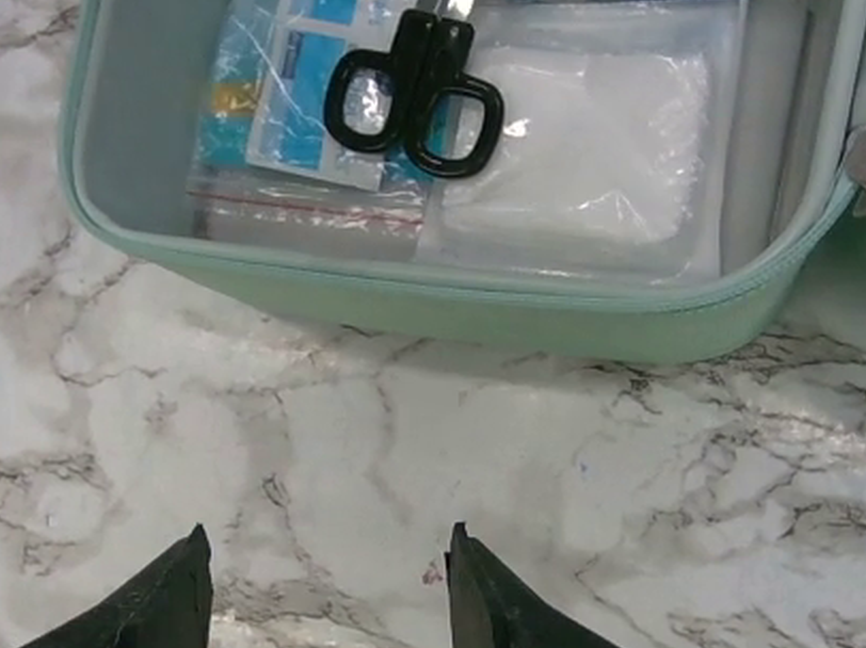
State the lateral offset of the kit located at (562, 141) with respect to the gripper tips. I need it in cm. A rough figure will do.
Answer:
7 centimetres to the right
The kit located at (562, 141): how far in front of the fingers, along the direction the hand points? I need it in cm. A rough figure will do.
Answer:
About 16 centimetres
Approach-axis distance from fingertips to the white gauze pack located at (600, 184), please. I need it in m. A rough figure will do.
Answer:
About 0.15 metres
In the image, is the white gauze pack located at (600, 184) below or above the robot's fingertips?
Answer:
Above
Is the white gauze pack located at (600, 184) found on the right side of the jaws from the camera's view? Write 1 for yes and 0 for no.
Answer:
1
